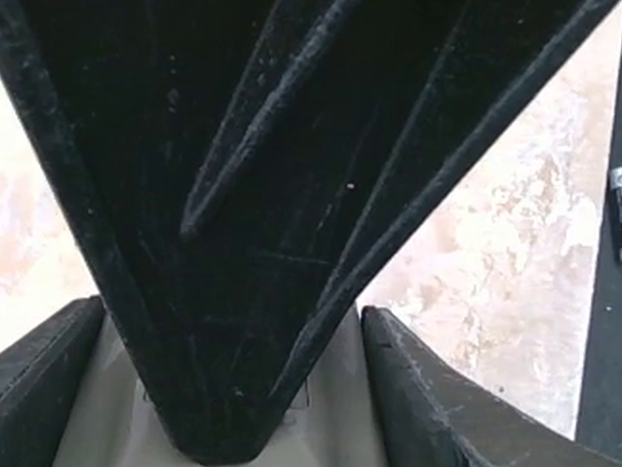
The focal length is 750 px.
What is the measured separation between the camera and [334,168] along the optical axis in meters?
0.082

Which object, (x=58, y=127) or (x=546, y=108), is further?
(x=546, y=108)

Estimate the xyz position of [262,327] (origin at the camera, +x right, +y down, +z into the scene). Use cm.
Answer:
(-0.6, 1.1, 8.9)

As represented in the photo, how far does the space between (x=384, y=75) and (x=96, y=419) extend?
6.2cm

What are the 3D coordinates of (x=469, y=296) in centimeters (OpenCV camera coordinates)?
(6.4, 2.6, 31.1)

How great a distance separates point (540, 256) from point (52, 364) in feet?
0.796

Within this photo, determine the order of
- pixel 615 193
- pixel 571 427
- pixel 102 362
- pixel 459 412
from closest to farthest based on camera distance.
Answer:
pixel 459 412, pixel 102 362, pixel 571 427, pixel 615 193

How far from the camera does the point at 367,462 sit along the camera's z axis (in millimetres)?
103

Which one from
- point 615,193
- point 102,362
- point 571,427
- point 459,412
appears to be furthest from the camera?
point 615,193

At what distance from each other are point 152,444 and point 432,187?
0.161 feet

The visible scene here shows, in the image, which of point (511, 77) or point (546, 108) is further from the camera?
point (546, 108)

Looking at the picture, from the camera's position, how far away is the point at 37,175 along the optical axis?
1.179 ft

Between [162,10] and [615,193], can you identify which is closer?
[162,10]

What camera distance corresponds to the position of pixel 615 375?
29.3 centimetres

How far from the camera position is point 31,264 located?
0.341m

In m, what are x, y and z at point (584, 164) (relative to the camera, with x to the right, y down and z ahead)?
(0.118, -0.030, 0.328)

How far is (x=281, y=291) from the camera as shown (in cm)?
8.8

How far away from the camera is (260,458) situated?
9.7cm

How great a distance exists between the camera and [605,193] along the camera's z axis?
1.065 feet

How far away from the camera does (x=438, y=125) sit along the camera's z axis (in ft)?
0.267

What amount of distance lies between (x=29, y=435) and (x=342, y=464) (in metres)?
0.042

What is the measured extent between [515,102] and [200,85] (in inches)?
1.26
